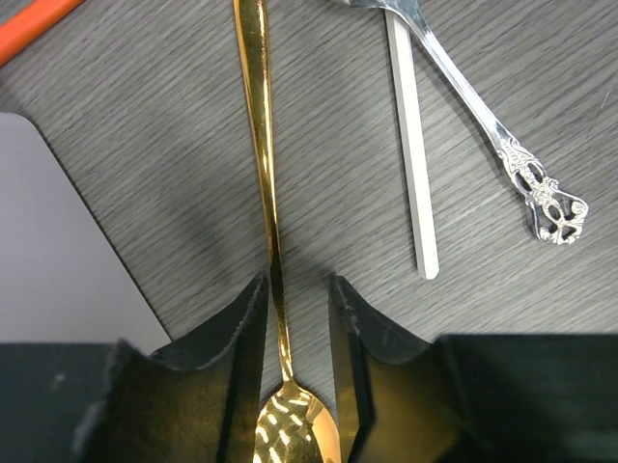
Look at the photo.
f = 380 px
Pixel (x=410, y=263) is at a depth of fifteen centimetres.
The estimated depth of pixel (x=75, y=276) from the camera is twelve centimetres.
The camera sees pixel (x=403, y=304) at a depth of sixteen centimetres.
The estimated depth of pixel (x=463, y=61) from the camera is thirteen centimetres.
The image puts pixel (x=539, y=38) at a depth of thirteen centimetres.
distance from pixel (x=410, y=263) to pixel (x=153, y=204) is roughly ten centimetres
